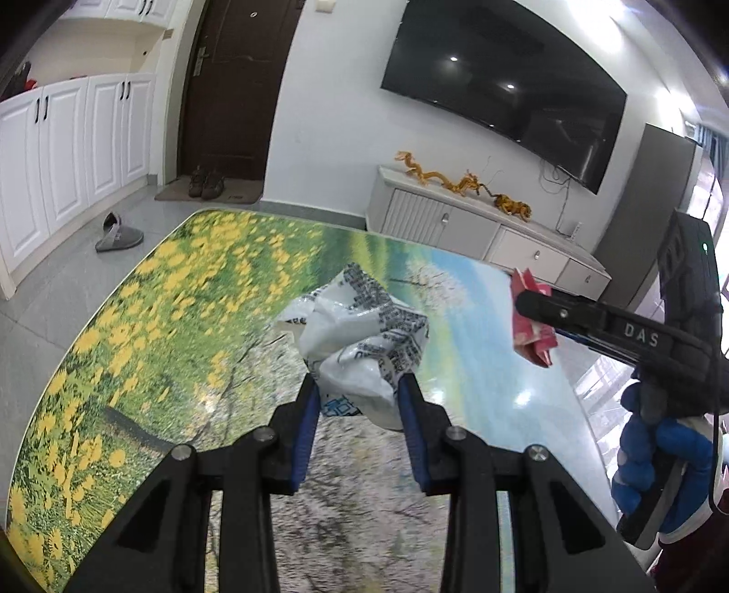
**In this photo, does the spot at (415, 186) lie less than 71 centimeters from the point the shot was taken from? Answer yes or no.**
no

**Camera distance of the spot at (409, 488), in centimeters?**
roughly 16.7 centimeters

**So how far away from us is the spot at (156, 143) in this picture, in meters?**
roughly 1.413 meters

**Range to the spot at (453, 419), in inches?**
roughly 8.7 inches

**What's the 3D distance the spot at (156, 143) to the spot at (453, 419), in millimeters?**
roughly 2409 millimeters

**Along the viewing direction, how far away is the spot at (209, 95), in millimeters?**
roughly 1422 millimeters

